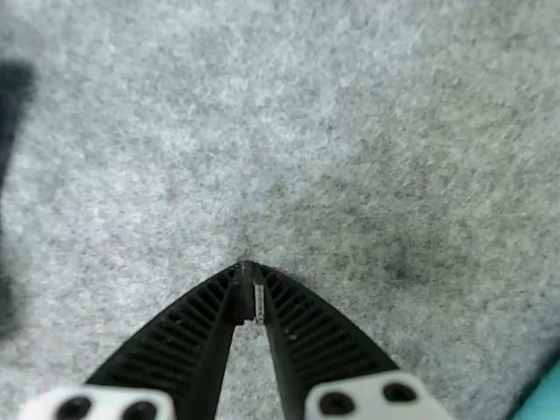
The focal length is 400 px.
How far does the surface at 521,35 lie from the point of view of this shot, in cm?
11.0
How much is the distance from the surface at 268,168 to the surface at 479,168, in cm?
6.5
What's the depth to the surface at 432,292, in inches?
5.3
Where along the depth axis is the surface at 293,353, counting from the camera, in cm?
9.1
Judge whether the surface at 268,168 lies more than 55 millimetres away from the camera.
Yes
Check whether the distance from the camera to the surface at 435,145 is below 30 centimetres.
Yes
